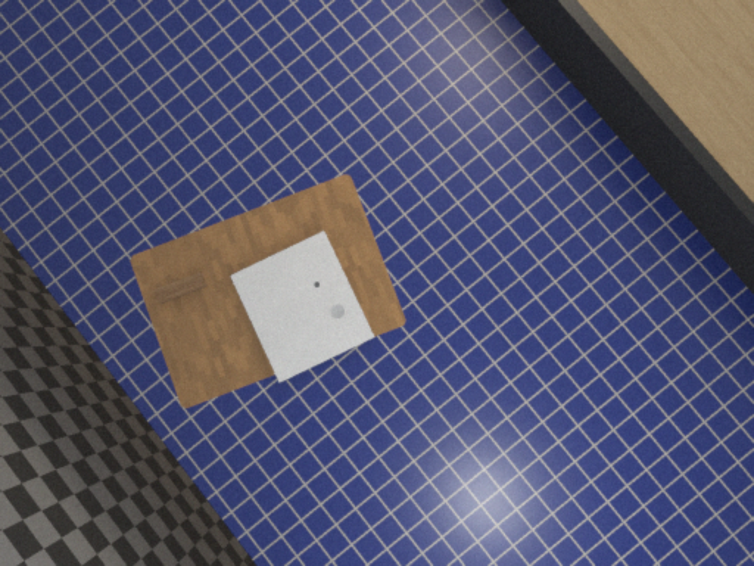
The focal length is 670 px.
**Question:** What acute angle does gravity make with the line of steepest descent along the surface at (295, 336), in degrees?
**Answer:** about 90 degrees

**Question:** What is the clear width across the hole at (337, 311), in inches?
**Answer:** about 0.9 in

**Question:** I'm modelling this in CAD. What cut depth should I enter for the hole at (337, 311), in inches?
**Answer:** about 0.3 in

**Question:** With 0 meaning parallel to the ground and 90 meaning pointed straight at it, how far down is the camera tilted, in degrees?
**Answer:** about 85 degrees

